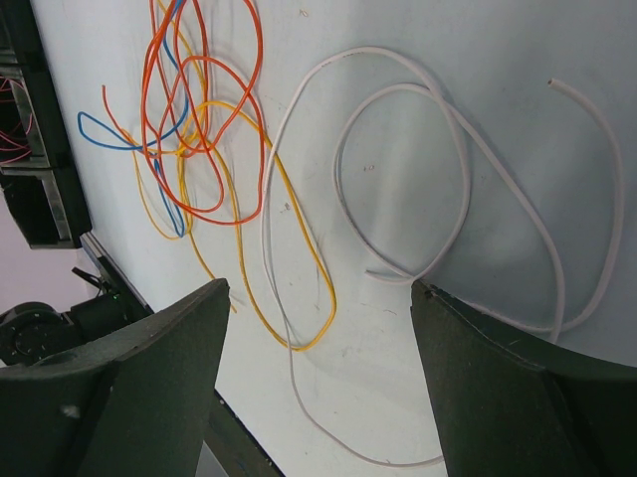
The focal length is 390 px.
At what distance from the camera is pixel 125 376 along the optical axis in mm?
72

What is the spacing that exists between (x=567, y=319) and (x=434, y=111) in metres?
0.074

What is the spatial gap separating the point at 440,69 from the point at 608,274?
74 mm

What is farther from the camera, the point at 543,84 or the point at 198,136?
the point at 198,136

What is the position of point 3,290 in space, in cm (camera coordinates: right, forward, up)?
(-58.8, 70.8, -9.0)

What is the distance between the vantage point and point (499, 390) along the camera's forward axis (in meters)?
0.076

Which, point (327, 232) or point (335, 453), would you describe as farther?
point (335, 453)

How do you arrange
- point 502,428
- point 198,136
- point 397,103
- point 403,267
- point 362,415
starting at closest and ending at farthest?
1. point 502,428
2. point 397,103
3. point 403,267
4. point 362,415
5. point 198,136

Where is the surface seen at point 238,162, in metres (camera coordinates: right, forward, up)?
(-0.047, 0.217, 0.044)

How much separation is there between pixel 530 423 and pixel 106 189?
487 millimetres

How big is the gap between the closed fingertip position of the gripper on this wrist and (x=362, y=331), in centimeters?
4.7

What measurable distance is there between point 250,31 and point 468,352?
162 mm

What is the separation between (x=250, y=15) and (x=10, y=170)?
1.585ft

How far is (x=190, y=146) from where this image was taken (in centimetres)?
25.1

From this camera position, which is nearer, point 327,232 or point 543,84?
point 543,84

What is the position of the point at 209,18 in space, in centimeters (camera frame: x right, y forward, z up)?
(-5.7, 19.5, 11.3)

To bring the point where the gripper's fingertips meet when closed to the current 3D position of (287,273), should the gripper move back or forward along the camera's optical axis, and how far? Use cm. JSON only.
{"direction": "forward", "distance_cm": 6.7}

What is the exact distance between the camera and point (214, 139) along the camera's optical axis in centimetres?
22.9

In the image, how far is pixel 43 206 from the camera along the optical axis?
54.2 centimetres

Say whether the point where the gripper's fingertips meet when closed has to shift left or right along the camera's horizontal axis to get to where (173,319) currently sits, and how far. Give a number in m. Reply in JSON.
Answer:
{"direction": "left", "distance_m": 0.037}

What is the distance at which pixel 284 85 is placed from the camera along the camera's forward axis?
0.558 feet

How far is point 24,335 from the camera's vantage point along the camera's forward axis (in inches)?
16.99

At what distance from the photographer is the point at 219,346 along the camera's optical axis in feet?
0.443

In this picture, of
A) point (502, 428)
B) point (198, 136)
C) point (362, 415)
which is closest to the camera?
point (502, 428)

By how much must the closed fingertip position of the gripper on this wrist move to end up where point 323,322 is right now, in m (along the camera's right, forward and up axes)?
(0.002, 0.056, -0.026)

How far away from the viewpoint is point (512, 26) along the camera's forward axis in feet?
0.326

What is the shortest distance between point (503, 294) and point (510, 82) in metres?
0.064
